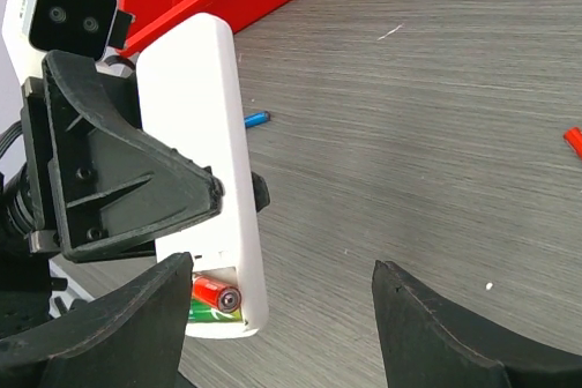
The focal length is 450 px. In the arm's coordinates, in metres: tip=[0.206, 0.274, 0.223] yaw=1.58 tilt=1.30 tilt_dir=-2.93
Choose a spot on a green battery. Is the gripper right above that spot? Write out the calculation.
Green battery: pixel (201, 312)
Where the gripper would land: (465, 328)
Offset right in the image ≈ -0.047 m
Offset up in the image ≈ -0.009 m, ignoring height (the point only appears above the landing spot because of the viewpoint)
Image right, in the arm's axes = (cos(yaw), sin(yaw)) = (cos(1.58), sin(1.58)) = (-0.009, 1.000)
Image up, in the arm's axes = (-sin(yaw), cos(yaw)) = (-1.000, -0.009)
Move = offset right × image right + offset up × image up = -0.047 × (-0.009, 1.000) + (-0.009) × (-1.000, -0.009) = (0.009, -0.047) m
Goal = tip + move = (0.206, 0.274) + (0.009, -0.047) = (0.215, 0.227) m
Length of the move = √(0.009² + (-0.047)²) = 0.048 m
Lined up (within 0.02 m)? 0.048 ≥ 0.02, so no
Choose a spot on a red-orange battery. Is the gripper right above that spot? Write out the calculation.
Red-orange battery: pixel (216, 295)
Where the gripper would land: (465, 328)
Offset right in the image ≈ -0.031 m
Offset up in the image ≈ -0.005 m, ignoring height (the point only appears above the landing spot because of the viewpoint)
Image right, in the arm's axes = (cos(yaw), sin(yaw)) = (cos(1.58), sin(1.58)) = (-0.009, 1.000)
Image up, in the arm's axes = (-sin(yaw), cos(yaw)) = (-1.000, -0.009)
Move = offset right × image right + offset up × image up = -0.031 × (-0.009, 1.000) + (-0.005) × (-1.000, -0.009) = (0.005, -0.031) m
Goal = tip + move = (0.206, 0.274) + (0.005, -0.031) = (0.211, 0.243) m
Length of the move = √(0.005² + (-0.031)²) = 0.031 m
Lined up (within 0.02 m)? 0.031 ≥ 0.02, so no
